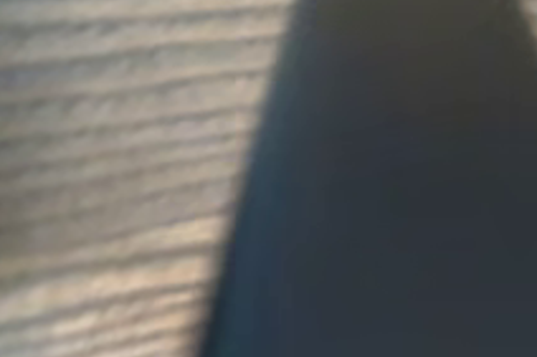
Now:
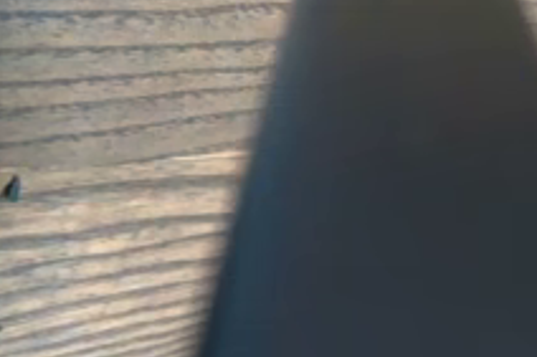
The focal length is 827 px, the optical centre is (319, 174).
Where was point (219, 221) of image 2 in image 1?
[197, 285]
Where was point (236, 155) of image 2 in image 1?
[211, 224]
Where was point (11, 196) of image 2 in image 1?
out of view
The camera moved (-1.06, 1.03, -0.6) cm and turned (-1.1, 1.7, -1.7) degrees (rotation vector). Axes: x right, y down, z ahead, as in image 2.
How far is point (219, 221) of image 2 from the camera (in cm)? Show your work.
In image 1: (197, 285)
Lens distortion: small
Corrected for the turn = (197, 285) rotated by (1.1, -1.7, 1.7) degrees = (169, 265)
Shift in x = 169 − 219 = -50 px
Pixels from centre = 169 − 319 = -150 px
Depth = (focal length × move right − pixels from centre × move ahead) / shift = (827 × (-1.06) − (-150) × (-0.6)) / (-50) = (-876.62 − 90) / (-50) = -966.62 / (-50) = 19.3 cm
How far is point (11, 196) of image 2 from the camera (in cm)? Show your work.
In image 1: out of view, so can't triangulate
Depth by eye ≈ 13.4 cm
